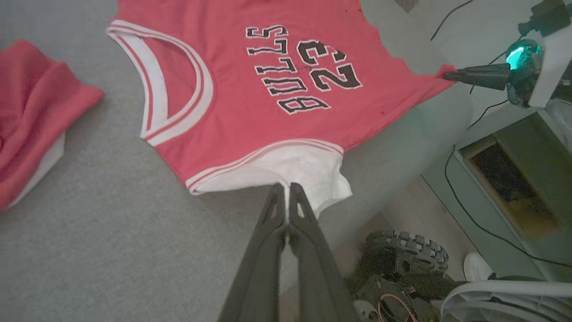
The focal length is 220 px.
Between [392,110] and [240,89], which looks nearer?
[240,89]

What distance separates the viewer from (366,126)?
285 mm

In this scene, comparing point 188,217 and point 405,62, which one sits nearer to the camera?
point 188,217

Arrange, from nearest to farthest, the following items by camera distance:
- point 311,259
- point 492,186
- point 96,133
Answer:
point 311,259 → point 96,133 → point 492,186

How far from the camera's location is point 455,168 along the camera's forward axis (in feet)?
2.63

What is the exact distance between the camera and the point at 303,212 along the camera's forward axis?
0.09 m

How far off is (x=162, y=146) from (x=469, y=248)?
1.15 metres

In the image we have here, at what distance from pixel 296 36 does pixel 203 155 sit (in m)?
0.24

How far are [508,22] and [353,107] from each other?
82.2cm

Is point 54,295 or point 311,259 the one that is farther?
point 54,295

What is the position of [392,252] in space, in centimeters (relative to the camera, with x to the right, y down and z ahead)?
(26.6, 20.3, 54.0)

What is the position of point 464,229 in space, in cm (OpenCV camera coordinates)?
(74.3, 24.2, 88.3)

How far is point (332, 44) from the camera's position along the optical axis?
35.6 cm

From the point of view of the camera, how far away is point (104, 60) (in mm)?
212

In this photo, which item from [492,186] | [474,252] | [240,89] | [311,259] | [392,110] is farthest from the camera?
[474,252]

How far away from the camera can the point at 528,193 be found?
2.338ft

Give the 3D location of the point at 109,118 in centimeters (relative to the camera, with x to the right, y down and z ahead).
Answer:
(-16.3, -4.8, 19.5)

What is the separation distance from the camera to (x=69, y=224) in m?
0.16

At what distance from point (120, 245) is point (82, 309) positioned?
0.05 meters

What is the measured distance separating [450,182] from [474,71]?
2.201 ft

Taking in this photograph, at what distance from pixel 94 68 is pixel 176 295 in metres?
0.23

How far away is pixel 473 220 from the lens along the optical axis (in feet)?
2.76

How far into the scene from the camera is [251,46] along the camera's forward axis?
287 mm
